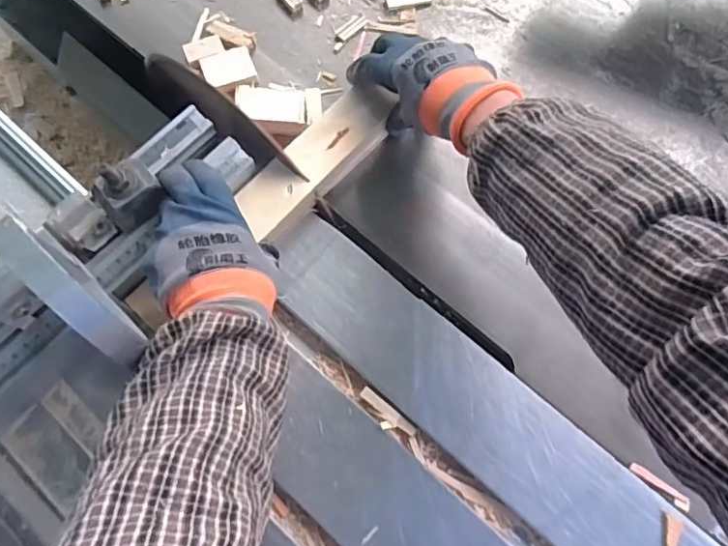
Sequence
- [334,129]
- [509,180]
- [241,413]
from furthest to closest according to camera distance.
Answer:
[334,129], [509,180], [241,413]

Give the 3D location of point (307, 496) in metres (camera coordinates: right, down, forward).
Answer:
(-0.045, 0.176, 0.437)

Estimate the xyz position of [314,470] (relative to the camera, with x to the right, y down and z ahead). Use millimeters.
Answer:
(-40, 157, 443)

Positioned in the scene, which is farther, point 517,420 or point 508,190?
point 517,420

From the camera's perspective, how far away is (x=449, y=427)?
455 mm

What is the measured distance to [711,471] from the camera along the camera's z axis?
0.748 ft

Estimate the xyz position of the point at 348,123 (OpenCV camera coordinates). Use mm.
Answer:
(-15, -144, 508)

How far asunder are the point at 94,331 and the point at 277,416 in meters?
0.122

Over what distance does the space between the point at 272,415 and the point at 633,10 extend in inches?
22.86

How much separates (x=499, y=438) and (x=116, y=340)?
0.304m

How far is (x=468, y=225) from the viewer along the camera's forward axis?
20.38 inches

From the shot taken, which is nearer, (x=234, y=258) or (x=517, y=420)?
(x=234, y=258)

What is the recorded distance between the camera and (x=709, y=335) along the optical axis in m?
0.237

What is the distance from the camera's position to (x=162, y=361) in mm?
324

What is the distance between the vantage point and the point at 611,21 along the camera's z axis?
58.6 centimetres

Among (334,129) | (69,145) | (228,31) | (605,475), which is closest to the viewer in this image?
(605,475)

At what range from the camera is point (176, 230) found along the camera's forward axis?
0.396m

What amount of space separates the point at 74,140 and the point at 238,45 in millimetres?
308

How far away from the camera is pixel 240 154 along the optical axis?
46.8cm

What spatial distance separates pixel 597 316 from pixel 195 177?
1.000 ft

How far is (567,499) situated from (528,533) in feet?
0.139

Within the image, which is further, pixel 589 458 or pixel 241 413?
pixel 589 458

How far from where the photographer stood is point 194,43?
56.1 cm
